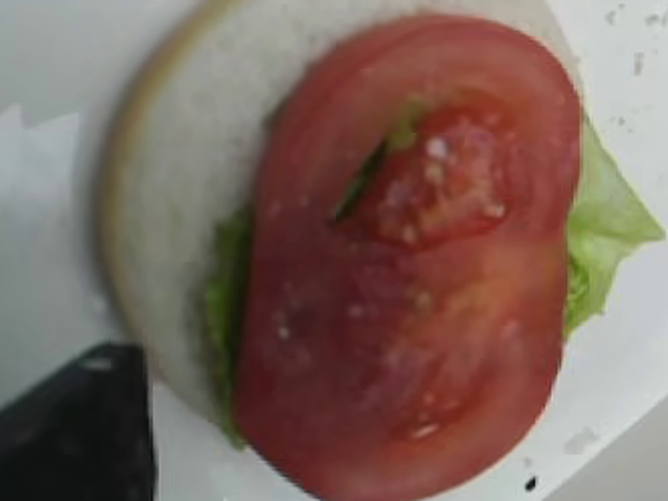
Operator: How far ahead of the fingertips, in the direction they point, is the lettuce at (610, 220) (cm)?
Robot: 7.0 centimeters
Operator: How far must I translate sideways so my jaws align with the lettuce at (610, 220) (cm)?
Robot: Right: 2.7 centimeters
